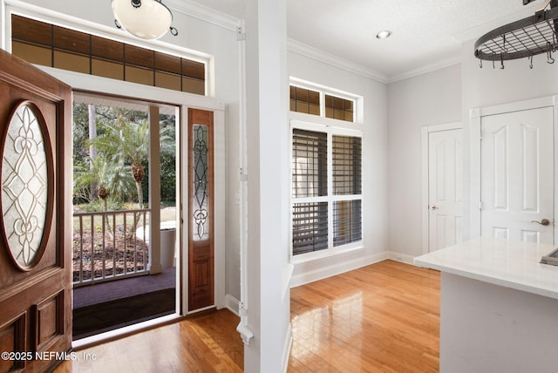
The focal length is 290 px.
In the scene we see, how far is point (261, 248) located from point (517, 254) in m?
1.51

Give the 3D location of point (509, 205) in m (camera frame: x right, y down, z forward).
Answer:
(2.48, 0.20, 3.16)

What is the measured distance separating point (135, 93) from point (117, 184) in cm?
351

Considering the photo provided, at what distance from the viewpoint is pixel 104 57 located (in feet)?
8.30

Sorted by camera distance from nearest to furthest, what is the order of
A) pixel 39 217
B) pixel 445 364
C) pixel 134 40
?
pixel 445 364 < pixel 39 217 < pixel 134 40

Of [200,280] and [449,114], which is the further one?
[449,114]

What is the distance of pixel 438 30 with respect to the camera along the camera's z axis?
11.4 feet

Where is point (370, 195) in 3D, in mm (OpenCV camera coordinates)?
(1518, 151, 4855)

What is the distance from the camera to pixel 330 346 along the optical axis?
95.8 inches

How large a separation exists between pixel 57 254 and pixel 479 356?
288cm

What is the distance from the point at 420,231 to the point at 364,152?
1.54 meters

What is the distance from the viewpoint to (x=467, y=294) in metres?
1.63

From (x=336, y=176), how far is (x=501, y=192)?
1.98 meters

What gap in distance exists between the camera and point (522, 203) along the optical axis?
3074mm

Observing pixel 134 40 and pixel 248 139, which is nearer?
pixel 248 139

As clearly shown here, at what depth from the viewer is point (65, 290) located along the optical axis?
2.31m

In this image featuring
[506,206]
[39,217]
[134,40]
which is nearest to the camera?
[39,217]

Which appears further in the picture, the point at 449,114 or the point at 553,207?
the point at 449,114

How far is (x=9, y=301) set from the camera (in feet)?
5.64

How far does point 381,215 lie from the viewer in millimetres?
5035

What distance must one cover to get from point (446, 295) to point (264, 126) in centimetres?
145

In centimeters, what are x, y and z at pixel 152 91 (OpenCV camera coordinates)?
(-116, -87, 269)

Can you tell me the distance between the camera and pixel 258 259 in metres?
1.73
